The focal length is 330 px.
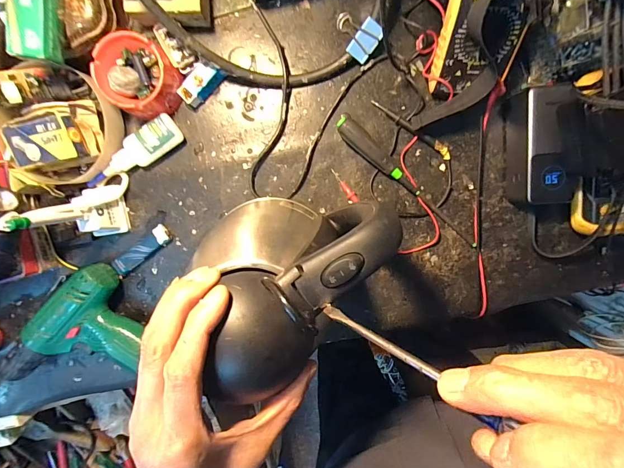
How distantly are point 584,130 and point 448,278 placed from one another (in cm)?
21.8

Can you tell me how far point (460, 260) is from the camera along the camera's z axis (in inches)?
17.08

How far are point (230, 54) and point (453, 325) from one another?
0.901m

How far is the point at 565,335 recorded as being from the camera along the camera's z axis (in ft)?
2.954

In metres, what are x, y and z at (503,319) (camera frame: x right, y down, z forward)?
(0.556, 0.249, 0.960)

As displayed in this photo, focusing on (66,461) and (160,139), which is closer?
(160,139)

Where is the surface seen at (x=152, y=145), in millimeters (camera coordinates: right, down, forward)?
(-188, -105, 395)

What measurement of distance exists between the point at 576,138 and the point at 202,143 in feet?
1.366

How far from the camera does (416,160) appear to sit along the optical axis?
41.4 centimetres

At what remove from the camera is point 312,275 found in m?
0.223

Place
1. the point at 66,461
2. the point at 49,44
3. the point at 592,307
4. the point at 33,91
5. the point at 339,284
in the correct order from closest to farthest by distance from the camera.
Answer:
the point at 339,284, the point at 49,44, the point at 33,91, the point at 66,461, the point at 592,307

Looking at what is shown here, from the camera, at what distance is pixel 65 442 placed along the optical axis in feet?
2.119

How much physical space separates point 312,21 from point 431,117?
18.4 cm

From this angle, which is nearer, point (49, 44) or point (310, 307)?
point (310, 307)

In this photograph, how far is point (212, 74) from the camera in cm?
38.9

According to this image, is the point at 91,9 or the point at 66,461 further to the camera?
the point at 66,461

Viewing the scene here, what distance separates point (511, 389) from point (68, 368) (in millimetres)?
551

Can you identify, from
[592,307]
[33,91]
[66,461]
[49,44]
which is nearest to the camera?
[49,44]

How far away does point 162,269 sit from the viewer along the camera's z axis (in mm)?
438

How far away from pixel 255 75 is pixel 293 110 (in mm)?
58

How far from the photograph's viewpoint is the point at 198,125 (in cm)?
41.4

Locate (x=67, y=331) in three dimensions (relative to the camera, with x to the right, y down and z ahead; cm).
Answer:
(-29.4, 11.7, 40.9)

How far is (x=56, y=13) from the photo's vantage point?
0.333 meters
